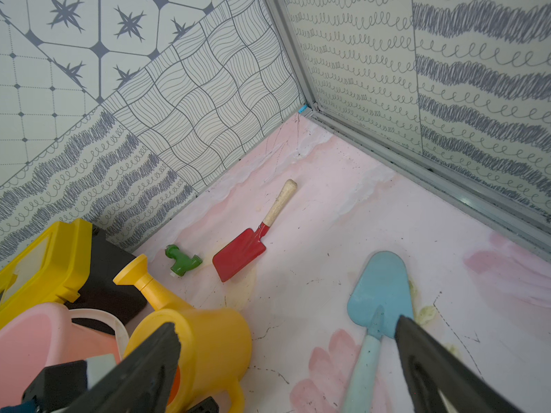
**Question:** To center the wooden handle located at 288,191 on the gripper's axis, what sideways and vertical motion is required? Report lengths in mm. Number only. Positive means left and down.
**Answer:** (-5, +82)

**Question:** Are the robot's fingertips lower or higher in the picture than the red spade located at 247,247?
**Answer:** lower

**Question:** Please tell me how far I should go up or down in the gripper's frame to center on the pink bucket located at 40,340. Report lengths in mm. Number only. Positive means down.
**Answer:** +203

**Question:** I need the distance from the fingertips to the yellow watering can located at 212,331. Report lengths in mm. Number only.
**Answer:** 207

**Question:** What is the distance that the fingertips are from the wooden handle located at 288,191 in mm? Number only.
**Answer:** 326

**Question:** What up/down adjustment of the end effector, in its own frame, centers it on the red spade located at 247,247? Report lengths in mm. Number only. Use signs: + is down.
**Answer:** +172

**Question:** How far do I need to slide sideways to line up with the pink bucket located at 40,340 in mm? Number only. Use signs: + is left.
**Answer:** +325

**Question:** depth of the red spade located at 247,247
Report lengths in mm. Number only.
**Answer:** 426

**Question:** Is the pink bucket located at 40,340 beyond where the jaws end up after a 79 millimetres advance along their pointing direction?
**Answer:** yes

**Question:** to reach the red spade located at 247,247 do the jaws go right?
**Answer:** no

